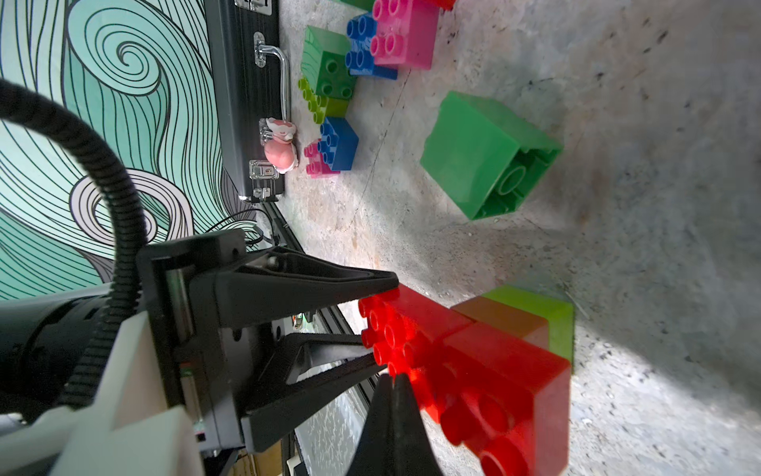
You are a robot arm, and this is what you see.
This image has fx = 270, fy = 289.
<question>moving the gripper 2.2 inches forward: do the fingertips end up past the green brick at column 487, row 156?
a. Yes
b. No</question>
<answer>a</answer>
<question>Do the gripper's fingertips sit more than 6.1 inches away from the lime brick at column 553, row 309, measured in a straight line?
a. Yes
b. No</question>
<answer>b</answer>
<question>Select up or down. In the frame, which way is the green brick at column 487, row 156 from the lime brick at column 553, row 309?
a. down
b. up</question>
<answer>b</answer>
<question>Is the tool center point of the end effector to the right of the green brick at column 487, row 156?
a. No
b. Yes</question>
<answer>a</answer>
